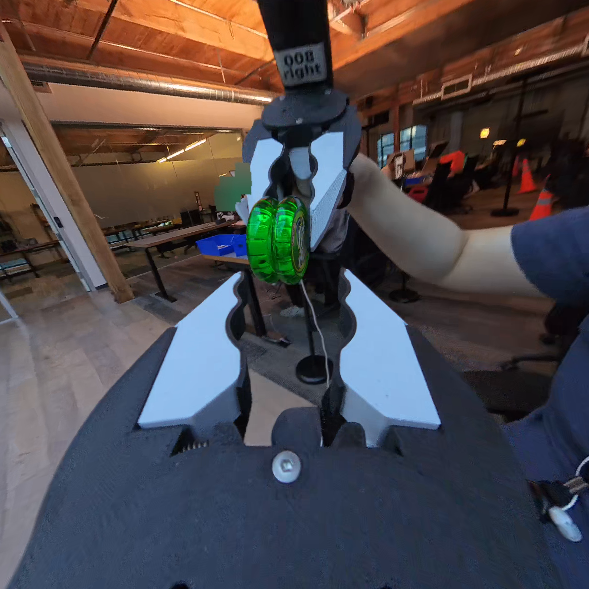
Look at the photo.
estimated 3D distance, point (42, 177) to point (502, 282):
519 centimeters
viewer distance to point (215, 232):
327 centimeters
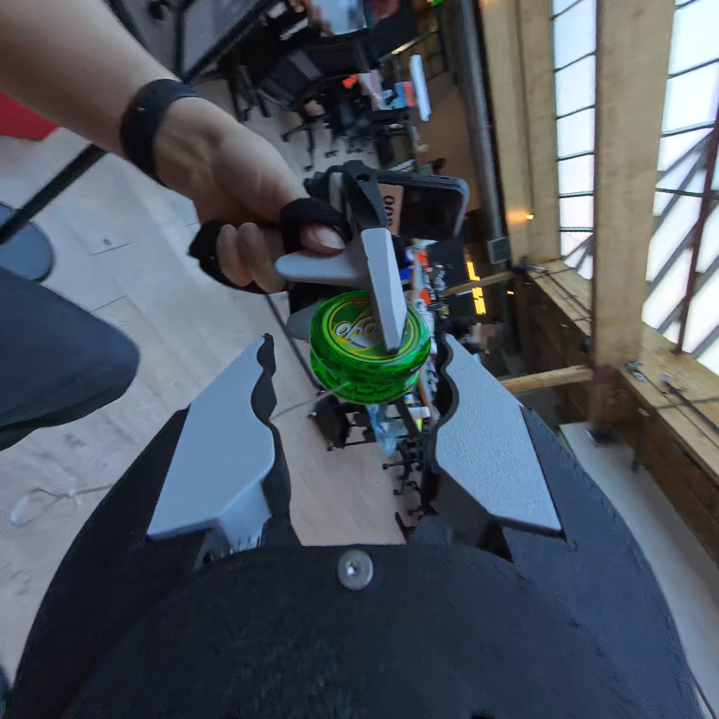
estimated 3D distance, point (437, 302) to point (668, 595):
424 centimeters
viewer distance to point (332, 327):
14 centimeters
